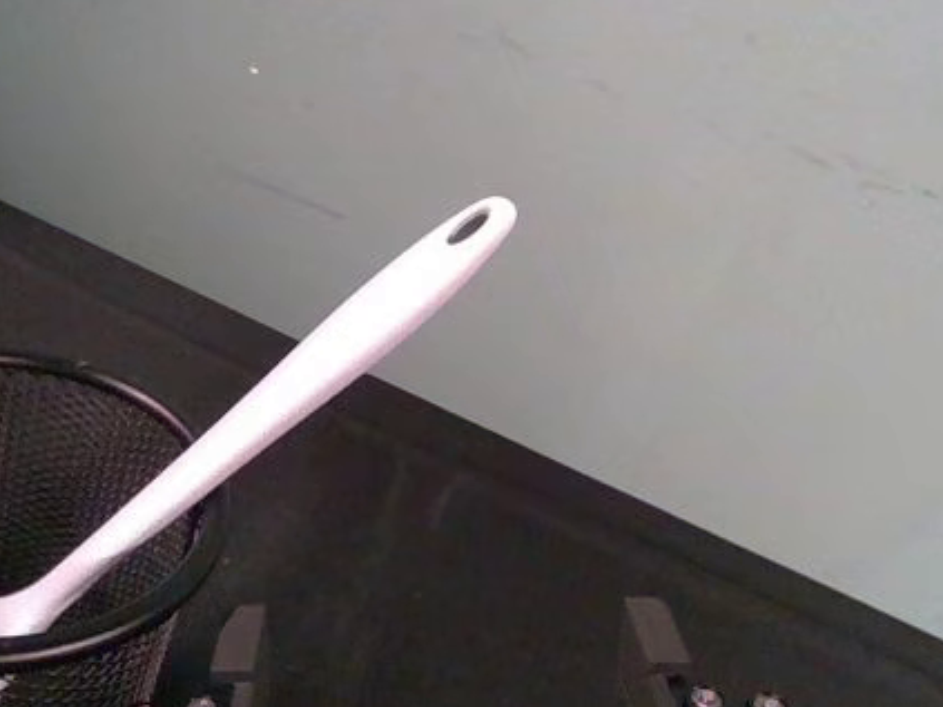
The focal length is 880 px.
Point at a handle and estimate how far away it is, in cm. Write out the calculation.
Location: (402, 295)
Endpoints: (35, 605), (511, 204)
Apparent size = sqrt((511 - 35)^2 + (605 - 204)^2) = 622 px
Actual size ≈ 13.4 cm
Depth = focal length * actual size / apparent size = 880 * 13.4 / 622 = 19.0 cm
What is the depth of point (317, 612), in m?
0.305
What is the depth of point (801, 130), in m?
0.621
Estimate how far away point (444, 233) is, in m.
0.186
